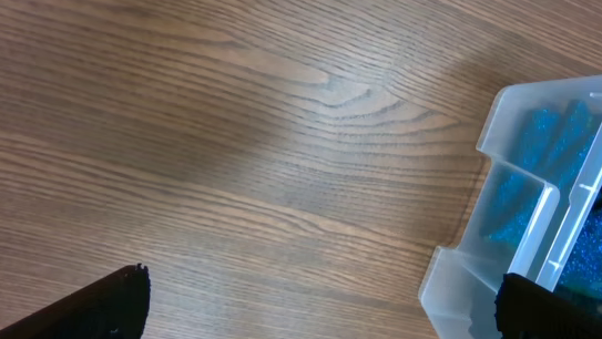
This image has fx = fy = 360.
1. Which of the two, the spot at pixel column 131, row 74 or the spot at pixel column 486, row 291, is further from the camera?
The spot at pixel column 486, row 291.
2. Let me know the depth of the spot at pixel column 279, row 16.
0.285 metres.
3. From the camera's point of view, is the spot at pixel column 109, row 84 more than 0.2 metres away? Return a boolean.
True
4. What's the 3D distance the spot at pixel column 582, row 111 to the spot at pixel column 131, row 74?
0.371 metres.
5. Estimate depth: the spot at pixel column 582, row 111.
0.289 metres.
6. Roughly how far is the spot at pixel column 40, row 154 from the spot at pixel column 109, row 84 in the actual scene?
0.077 metres.
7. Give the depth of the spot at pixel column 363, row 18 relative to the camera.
0.293 metres.
